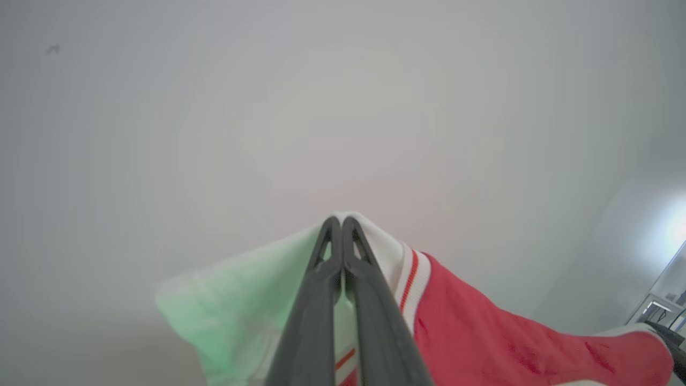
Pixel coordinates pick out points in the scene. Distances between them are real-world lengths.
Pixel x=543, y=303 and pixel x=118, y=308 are 0.63 meters apart.
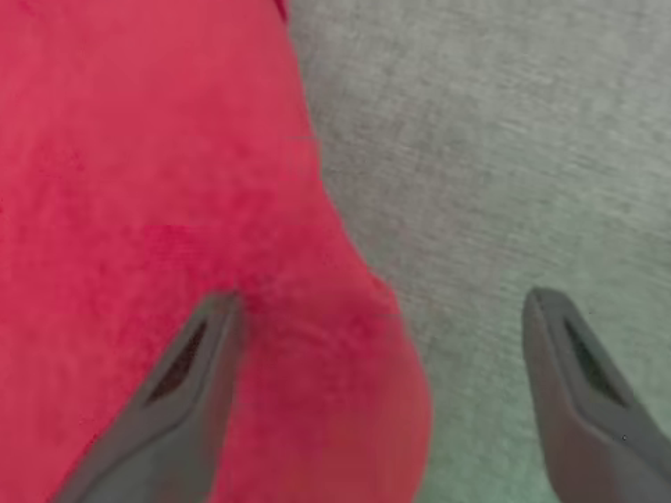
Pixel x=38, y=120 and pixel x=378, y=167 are 0.08 meters apart.
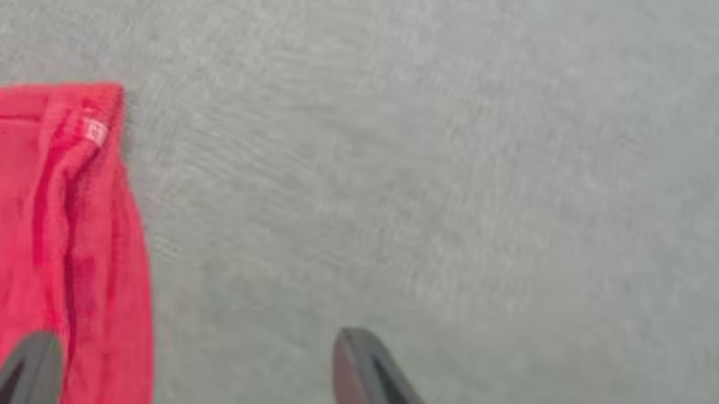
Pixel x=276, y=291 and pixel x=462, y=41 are 0.13 meters apart.
